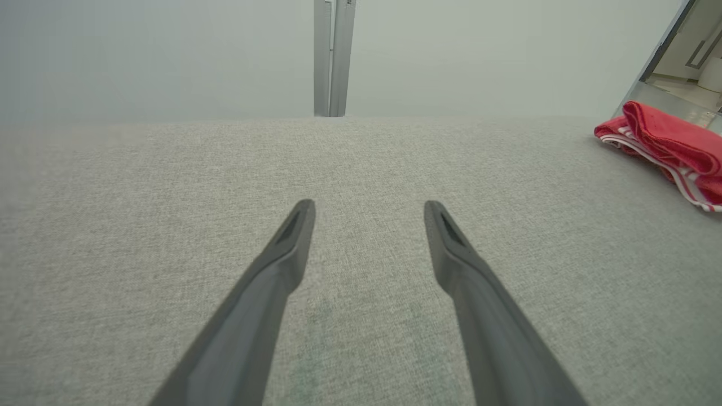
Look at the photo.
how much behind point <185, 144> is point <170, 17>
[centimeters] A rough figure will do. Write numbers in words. Twenty-one centimetres.
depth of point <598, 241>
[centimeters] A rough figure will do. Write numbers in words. Twenty centimetres.
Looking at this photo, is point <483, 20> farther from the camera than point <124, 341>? Yes.
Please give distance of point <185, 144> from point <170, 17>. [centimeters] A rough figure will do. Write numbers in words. Thirty-seven centimetres.
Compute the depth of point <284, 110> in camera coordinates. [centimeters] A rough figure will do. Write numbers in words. Sixty-two centimetres.
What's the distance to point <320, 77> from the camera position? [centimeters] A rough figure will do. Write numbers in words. Fifty-nine centimetres.
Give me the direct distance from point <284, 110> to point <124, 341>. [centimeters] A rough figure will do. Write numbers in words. Fifty-seven centimetres.
